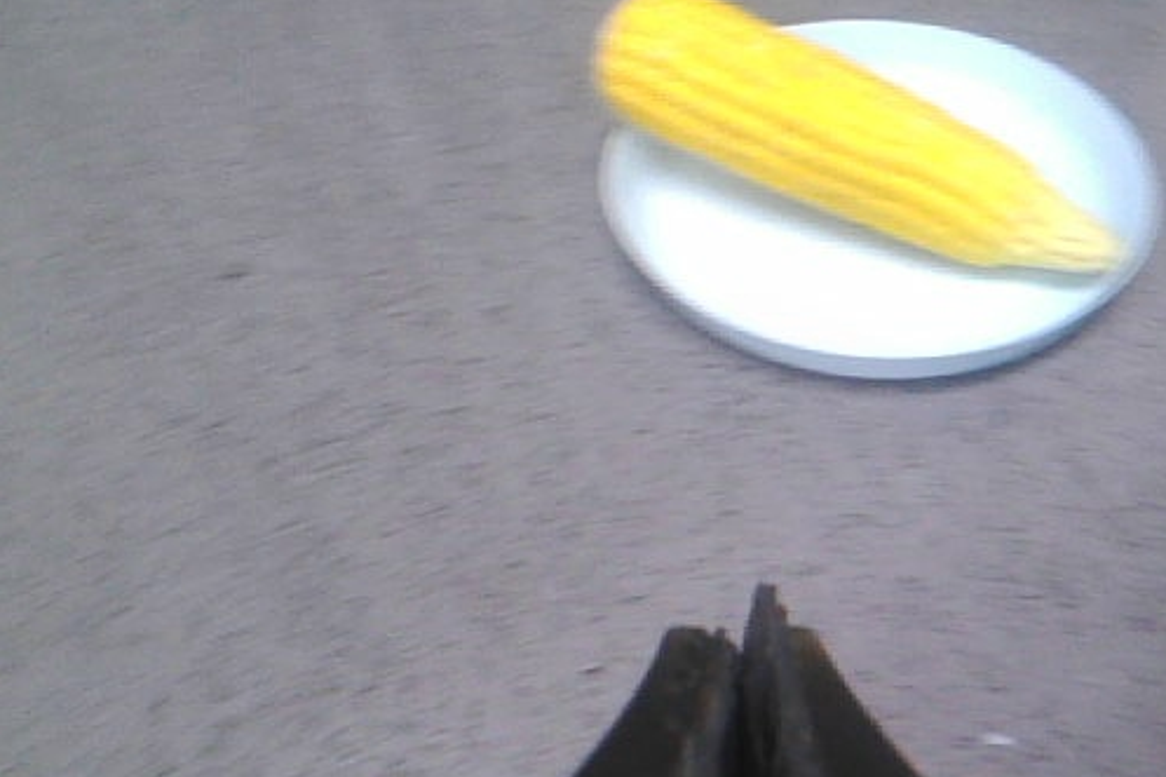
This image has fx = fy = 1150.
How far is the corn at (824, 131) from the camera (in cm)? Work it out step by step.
True span ≈ 18.2 cm
Edge pixels: (604, 28), (1110, 264)
Span in pixels = √((1110 − 604)² + (264 − 28)²) = 558 px
Distance = focal length × true span / span in pixels = 1150 × 18.2 / 558 = 37.5 cm
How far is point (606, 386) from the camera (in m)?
0.358
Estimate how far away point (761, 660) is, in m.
0.111
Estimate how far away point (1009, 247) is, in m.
0.367
